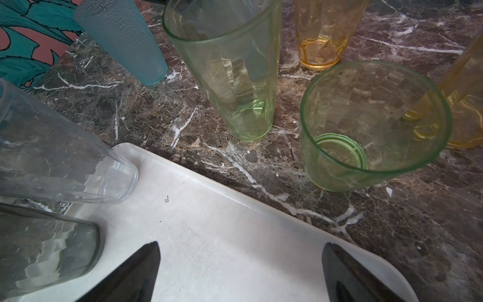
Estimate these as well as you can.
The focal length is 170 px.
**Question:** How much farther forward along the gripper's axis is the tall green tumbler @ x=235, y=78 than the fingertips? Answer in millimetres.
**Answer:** 75

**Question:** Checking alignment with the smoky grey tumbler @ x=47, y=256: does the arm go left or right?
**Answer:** left

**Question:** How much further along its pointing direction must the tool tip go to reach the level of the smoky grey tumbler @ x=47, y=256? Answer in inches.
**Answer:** 1.5

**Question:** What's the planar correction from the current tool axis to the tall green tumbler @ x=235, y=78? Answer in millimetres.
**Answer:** left 4, then up 79

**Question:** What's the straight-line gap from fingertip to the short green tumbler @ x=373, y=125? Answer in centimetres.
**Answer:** 15.9

